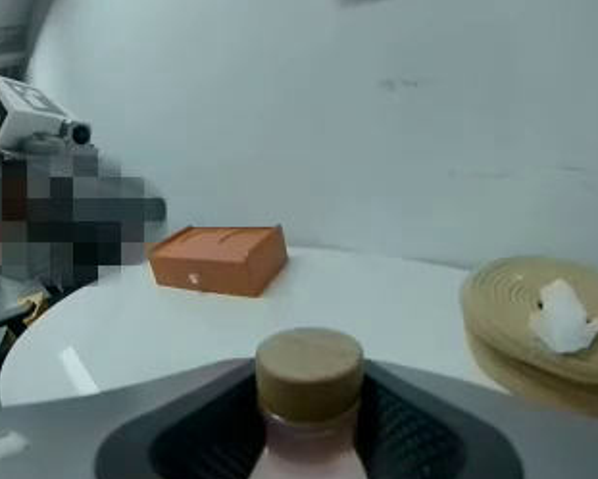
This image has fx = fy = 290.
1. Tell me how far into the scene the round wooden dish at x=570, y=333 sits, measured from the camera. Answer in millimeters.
Depth: 185 millimeters.
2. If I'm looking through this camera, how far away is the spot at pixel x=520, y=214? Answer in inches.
Maybe 15 inches.
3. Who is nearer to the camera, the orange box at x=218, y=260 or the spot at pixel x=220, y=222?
The orange box at x=218, y=260 is in front.
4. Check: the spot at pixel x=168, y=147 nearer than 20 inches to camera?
no
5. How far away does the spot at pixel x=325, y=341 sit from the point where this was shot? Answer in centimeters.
Approximately 10 centimeters.
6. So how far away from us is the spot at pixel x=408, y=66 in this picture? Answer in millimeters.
It's 410 millimeters away.
